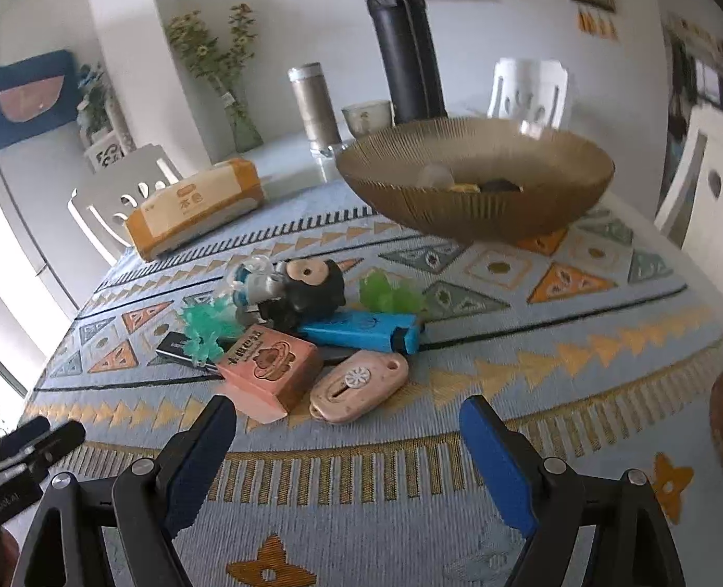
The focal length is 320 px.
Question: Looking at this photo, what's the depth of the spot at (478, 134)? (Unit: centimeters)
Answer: Close to 35.1cm.

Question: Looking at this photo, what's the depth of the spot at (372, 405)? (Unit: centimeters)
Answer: Close to 15.4cm.

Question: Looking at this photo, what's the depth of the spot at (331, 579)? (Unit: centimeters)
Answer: Close to 9.4cm.

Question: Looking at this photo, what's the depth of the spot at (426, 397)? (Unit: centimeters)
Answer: Close to 15.9cm.

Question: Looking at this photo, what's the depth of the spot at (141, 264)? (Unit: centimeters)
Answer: Close to 38.8cm.

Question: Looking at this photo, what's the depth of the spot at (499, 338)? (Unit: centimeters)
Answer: Close to 17.9cm.

